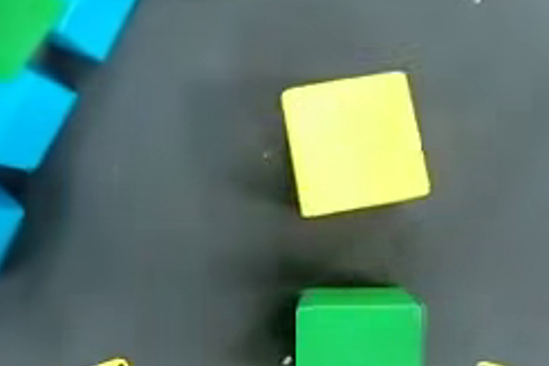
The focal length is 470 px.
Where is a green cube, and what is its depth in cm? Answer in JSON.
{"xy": [357, 355], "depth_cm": 10.5}
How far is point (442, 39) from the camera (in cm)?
13.9
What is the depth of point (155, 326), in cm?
13.9
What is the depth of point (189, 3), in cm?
14.4
